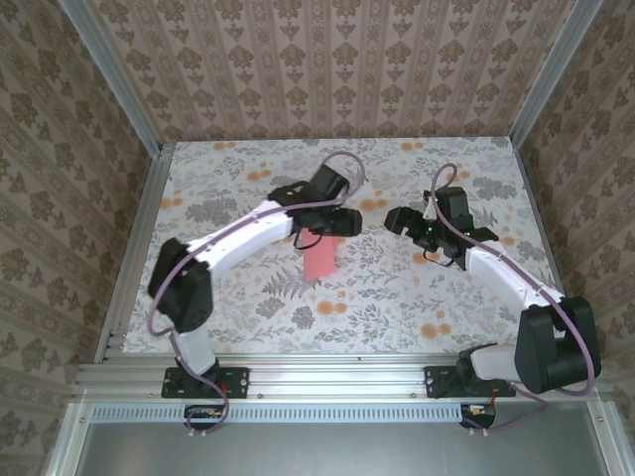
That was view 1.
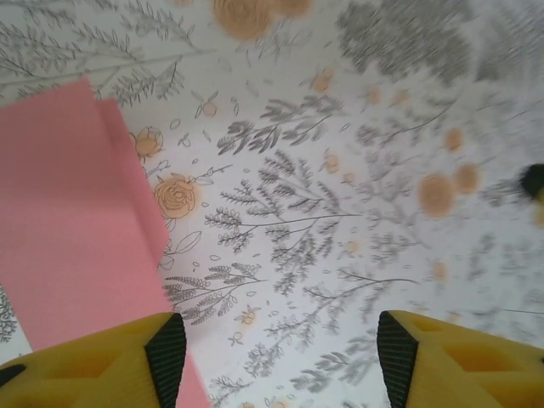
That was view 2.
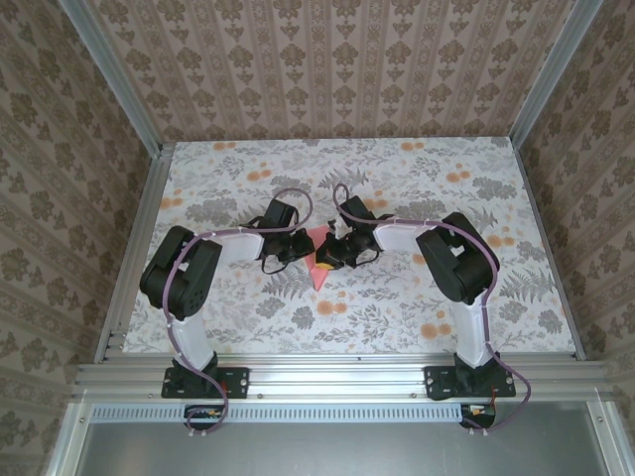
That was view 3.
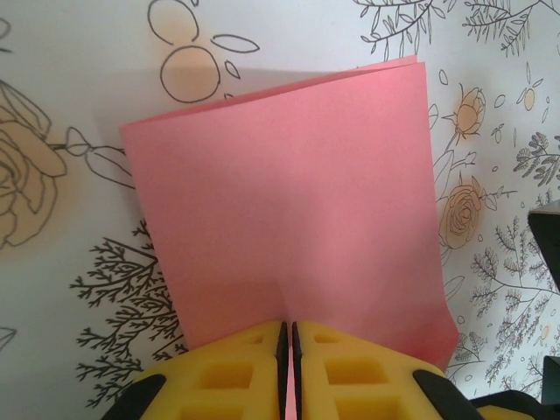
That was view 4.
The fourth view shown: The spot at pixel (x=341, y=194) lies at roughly 9.4 centimeters from the camera.
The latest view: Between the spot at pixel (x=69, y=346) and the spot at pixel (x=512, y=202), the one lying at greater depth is the spot at pixel (x=512, y=202).
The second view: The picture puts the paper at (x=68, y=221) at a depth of 18.3 centimeters.
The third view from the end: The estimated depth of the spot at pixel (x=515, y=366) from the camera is 6.1 centimeters.
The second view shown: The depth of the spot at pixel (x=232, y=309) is 23.1 centimeters.
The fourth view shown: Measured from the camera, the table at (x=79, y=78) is 6.0 centimeters away.
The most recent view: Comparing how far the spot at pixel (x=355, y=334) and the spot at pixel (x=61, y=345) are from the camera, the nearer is the spot at pixel (x=61, y=345).
